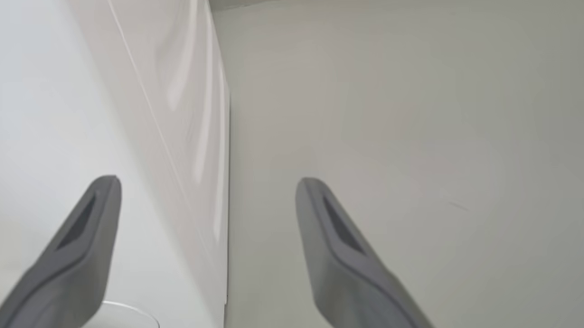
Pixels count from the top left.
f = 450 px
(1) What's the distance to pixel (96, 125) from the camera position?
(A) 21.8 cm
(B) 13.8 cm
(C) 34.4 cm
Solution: A
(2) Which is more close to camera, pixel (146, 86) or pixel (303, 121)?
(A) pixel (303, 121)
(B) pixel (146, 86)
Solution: B
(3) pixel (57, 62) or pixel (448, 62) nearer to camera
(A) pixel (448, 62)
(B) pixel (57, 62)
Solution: B
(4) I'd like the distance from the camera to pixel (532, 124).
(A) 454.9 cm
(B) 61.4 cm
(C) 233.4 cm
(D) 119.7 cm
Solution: B
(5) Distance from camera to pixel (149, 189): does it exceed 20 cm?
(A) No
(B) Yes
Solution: B
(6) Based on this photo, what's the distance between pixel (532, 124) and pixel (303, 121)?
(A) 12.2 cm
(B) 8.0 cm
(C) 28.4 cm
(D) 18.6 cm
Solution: C
